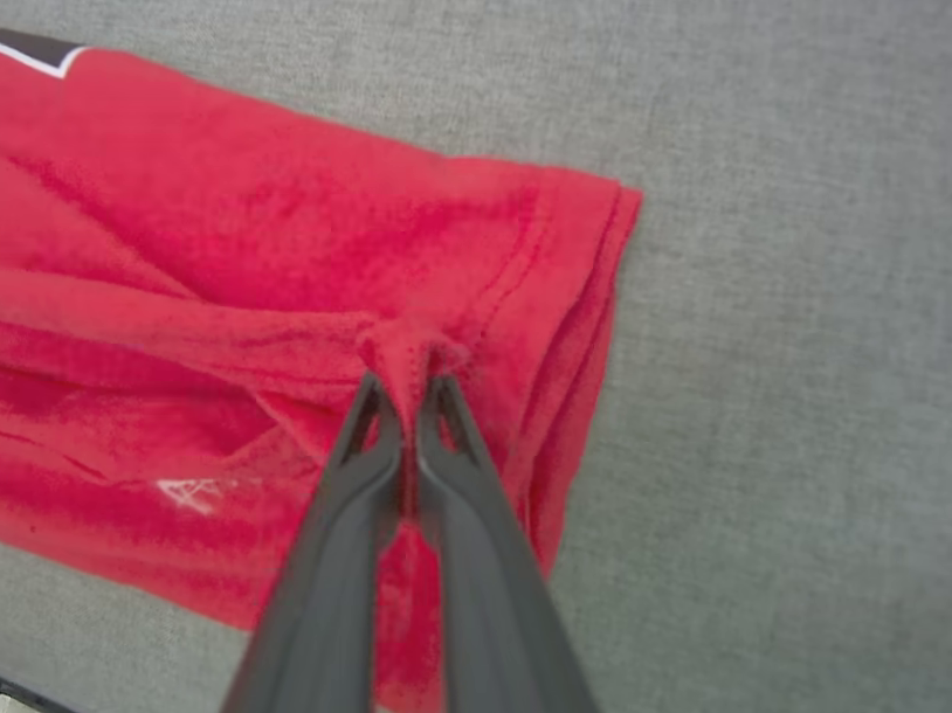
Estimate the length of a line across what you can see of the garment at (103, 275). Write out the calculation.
Physical size ≈ 13.5 cm
Opposite edges: (32, 551), (158, 66)
Apparent size = √((158 − 32)² + (551 − 66)²) = 501 px
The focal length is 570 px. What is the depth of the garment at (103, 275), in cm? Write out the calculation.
Distance = focal length × physical size / apparent size = 570 × 13.5 / 501 = 15.4 cm
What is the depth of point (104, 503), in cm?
14.4
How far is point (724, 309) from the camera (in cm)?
13.1
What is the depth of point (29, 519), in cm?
14.8
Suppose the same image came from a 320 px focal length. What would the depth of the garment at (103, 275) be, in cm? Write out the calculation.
Distance = focal length × physical size / apparent size = 320 × 13.5 / 501 = 8.6 cm
